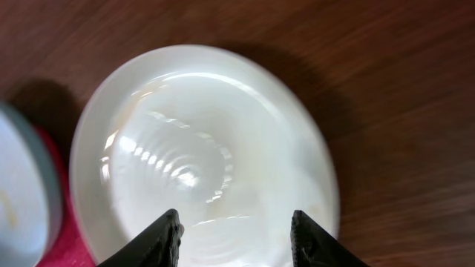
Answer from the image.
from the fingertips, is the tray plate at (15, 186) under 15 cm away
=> no
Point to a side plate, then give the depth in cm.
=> (201, 149), 17 cm
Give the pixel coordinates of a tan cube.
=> can't see any tan cube
